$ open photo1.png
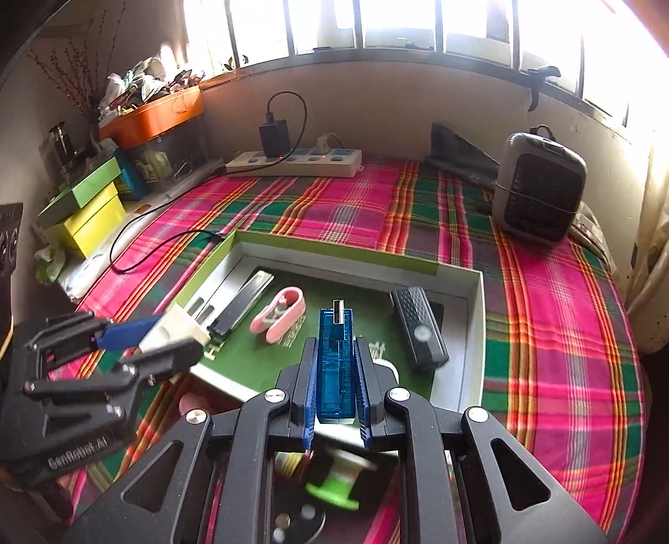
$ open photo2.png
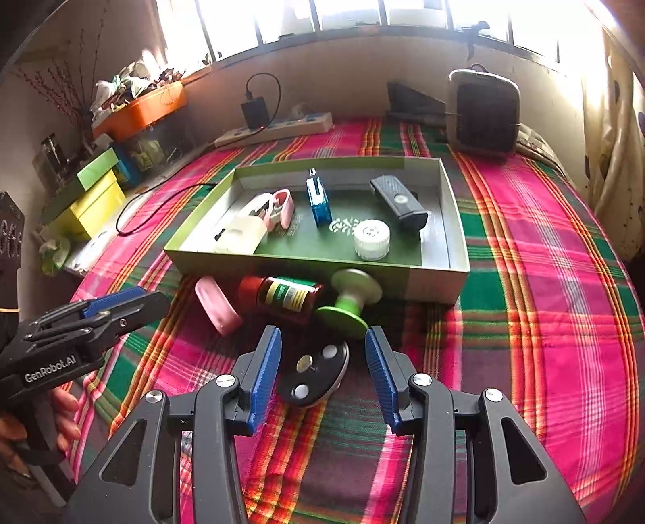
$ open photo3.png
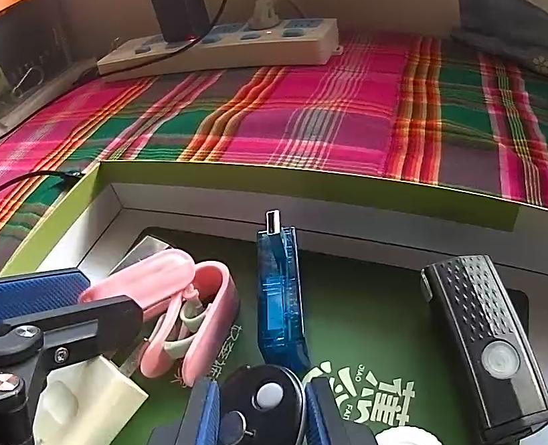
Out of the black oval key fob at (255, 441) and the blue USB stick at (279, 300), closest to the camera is the black oval key fob.
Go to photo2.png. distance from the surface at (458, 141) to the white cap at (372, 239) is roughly 0.258 metres
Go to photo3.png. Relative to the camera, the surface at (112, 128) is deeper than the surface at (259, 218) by 0.129 metres.
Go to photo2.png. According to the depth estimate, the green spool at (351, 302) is 0.141 metres from the camera.
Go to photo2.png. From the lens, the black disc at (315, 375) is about 0.117 metres away.
